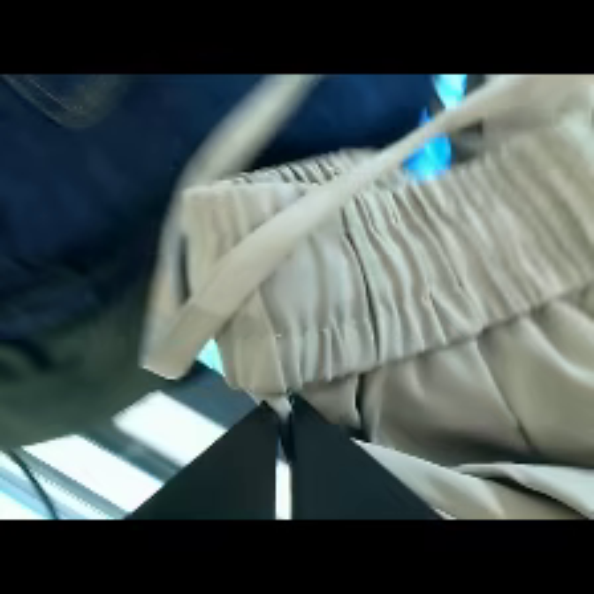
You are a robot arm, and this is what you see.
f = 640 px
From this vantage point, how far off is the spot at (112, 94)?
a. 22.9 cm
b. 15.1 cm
a. 22.9 cm
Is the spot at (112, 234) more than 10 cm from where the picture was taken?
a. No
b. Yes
b. Yes
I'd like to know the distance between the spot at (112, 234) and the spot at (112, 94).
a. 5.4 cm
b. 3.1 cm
a. 5.4 cm
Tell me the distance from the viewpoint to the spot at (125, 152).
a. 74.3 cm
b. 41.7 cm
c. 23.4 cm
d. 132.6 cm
c. 23.4 cm
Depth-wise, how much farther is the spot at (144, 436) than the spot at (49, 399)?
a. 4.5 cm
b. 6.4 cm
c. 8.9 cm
b. 6.4 cm
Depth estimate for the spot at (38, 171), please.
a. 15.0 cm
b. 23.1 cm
b. 23.1 cm
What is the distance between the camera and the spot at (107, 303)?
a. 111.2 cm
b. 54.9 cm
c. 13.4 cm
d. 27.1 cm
d. 27.1 cm
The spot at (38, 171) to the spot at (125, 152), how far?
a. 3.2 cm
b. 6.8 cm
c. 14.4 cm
a. 3.2 cm
